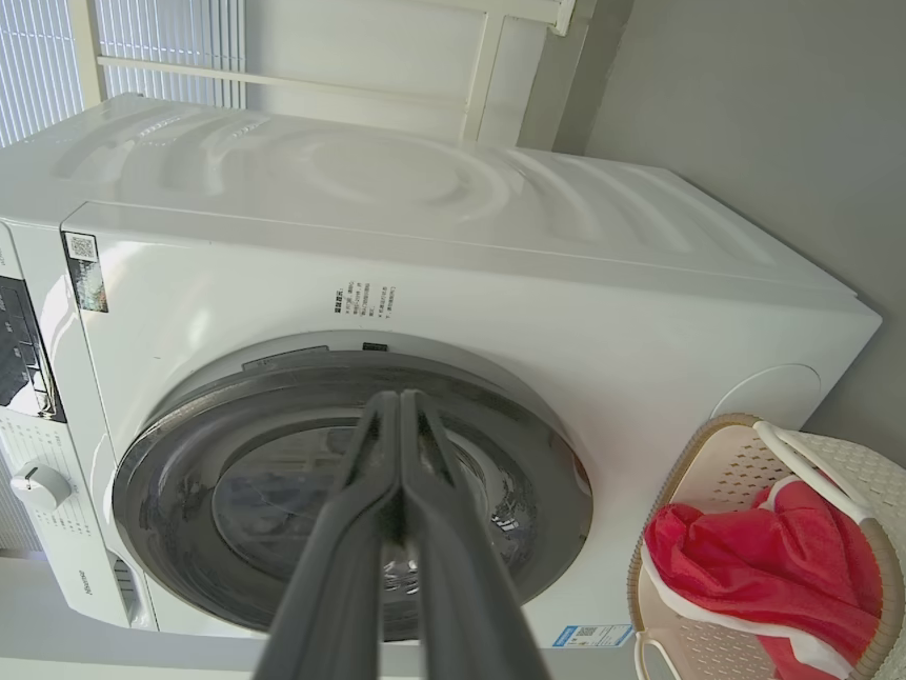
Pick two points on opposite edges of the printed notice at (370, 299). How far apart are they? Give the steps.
Real size ~ 4.8 cm
Edges: (335, 297), (394, 302)
Size in the image = sqrt((394 - 335)**2 + (302 - 297)**2) = 59 px
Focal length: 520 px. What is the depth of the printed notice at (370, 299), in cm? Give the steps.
Distance from the camera = focal length * real size / size in the image = 520 * 4.8 / 59 = 42.3 cm
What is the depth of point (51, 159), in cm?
50.7
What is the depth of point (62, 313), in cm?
44.2
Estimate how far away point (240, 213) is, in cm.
45.1
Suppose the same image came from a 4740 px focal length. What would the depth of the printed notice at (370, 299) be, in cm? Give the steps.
Distance from the camera = focal length * real size / size in the image = 4740 * 4.8 / 59 = 385.6 cm
